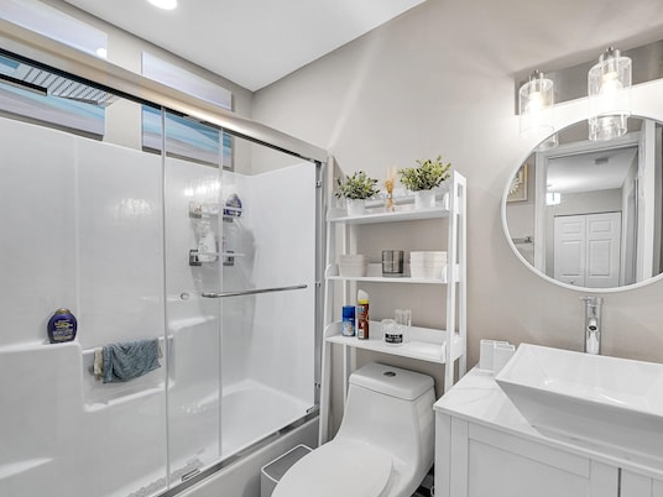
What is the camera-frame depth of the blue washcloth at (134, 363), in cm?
169.7
